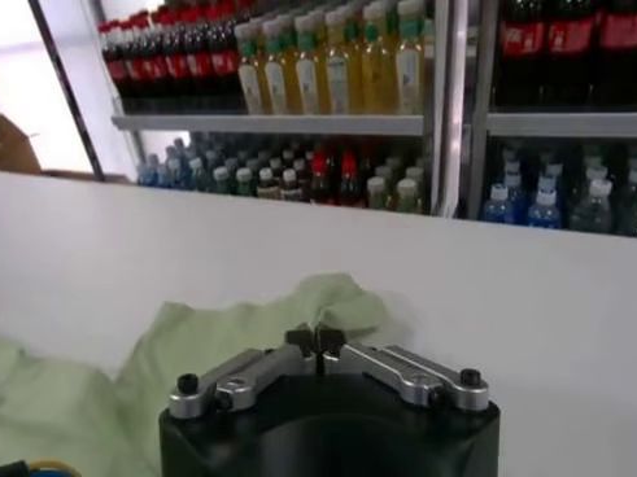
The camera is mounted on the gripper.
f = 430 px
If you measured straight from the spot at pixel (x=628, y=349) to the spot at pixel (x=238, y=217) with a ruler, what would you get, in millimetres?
306 millimetres

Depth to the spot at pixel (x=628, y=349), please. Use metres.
0.225 metres

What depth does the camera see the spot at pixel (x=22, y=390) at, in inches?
9.7 inches

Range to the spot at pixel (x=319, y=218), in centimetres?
38.1 centimetres

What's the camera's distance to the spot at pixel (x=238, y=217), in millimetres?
404 millimetres

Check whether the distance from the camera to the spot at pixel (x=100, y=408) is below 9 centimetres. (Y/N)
N

